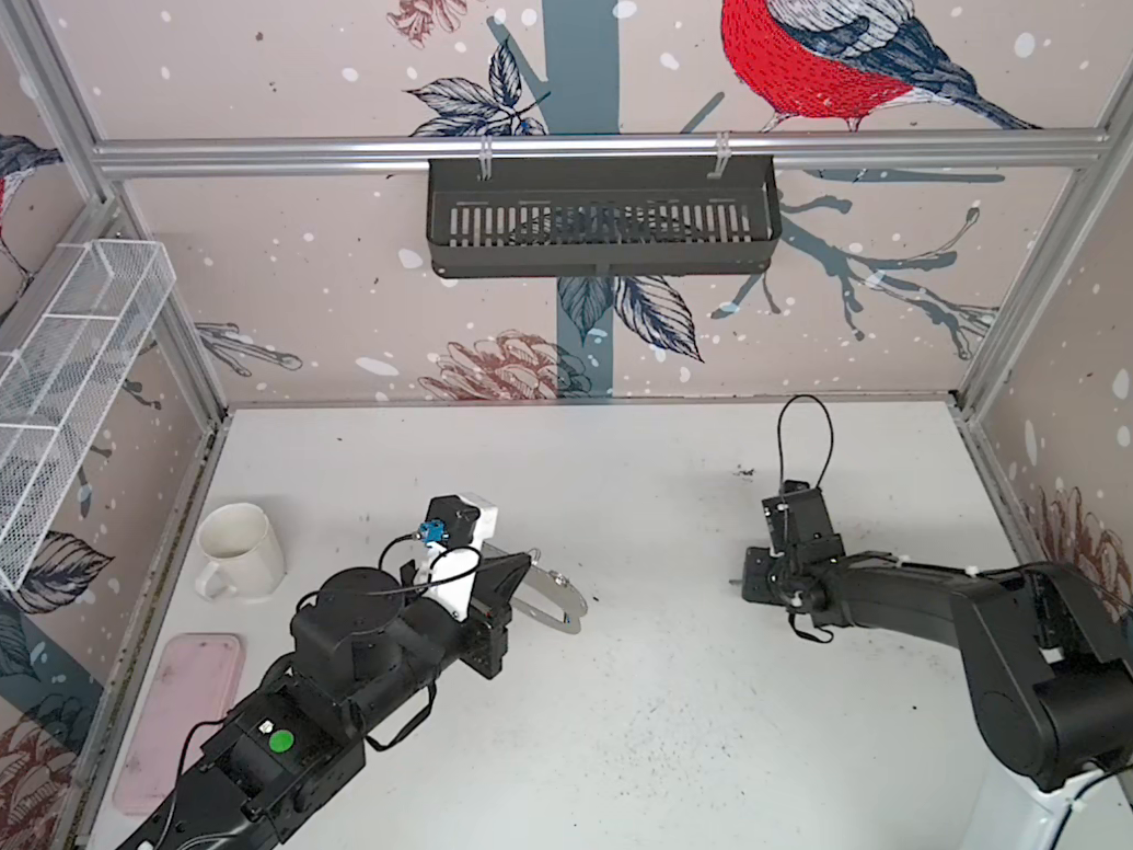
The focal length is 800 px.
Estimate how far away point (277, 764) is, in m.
0.509
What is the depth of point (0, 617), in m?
0.828
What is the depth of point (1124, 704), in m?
0.512
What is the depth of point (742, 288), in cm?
115.2
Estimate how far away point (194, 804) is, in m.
0.488
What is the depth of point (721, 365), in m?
1.251
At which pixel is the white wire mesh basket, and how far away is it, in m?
(45, 395), 0.829 m
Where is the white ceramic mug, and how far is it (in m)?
(241, 550), 0.958 m
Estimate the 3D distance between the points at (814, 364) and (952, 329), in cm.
20.2
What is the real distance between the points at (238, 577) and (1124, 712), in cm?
89.0
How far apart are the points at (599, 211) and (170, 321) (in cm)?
63.7
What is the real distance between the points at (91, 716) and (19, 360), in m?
0.451
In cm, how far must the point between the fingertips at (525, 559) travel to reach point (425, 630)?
13.1
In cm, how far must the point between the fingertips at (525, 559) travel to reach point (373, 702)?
19.4
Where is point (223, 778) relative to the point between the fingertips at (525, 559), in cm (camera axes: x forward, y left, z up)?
-20.0, 18.4, -11.6
